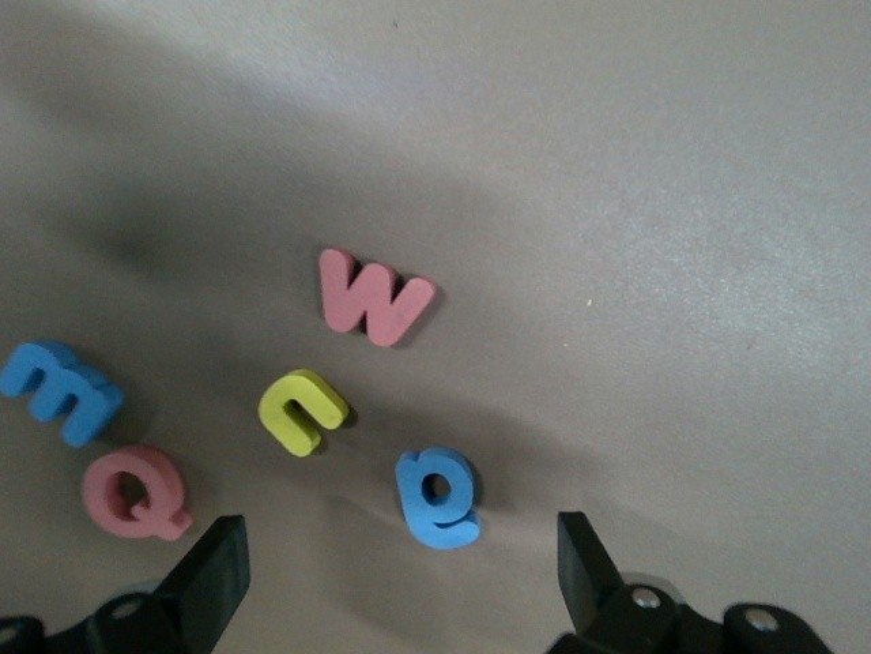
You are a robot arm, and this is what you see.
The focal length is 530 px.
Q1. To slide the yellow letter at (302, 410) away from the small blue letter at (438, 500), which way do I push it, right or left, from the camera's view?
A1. left

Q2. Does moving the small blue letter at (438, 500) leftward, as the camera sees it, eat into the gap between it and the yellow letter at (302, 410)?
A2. yes

